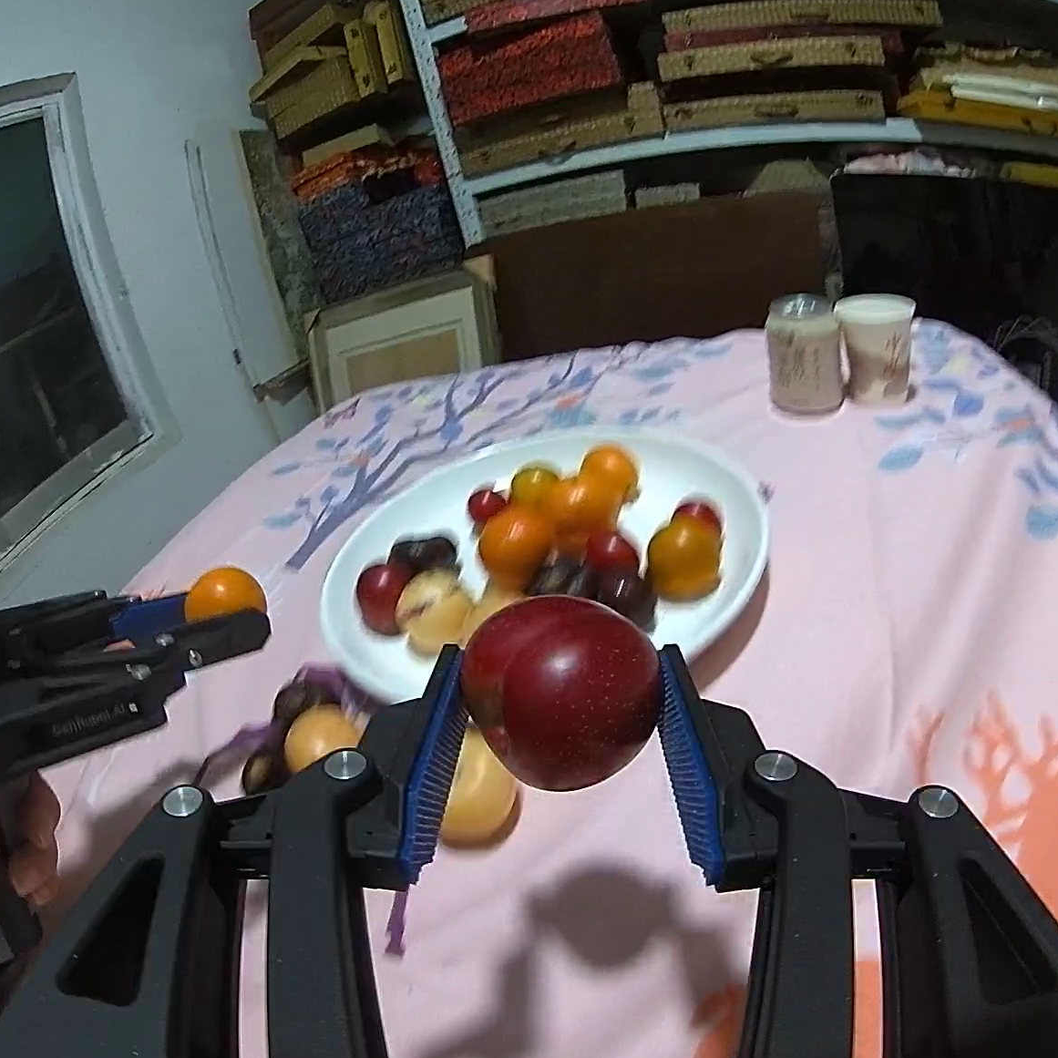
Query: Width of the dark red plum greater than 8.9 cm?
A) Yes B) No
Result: B) No
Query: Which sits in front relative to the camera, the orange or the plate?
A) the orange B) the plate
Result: A) the orange
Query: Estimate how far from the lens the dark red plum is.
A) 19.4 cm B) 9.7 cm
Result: B) 9.7 cm
